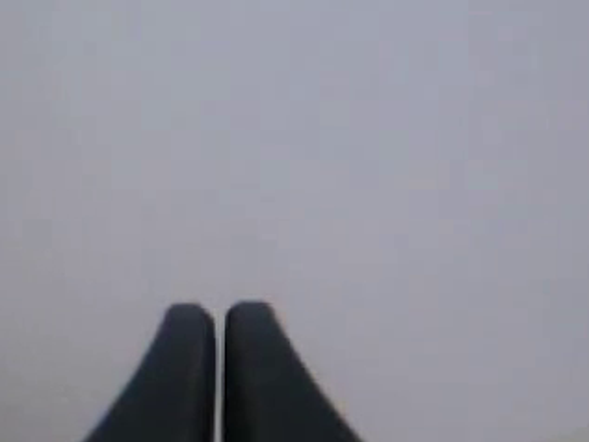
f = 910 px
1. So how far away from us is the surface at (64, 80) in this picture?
about 23.9 inches
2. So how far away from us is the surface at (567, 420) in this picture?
about 29.8 inches
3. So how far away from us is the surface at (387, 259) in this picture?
about 27.0 inches
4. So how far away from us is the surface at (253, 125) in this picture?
about 25.1 inches
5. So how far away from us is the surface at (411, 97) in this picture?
about 25.5 inches
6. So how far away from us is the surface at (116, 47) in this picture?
about 23.8 inches
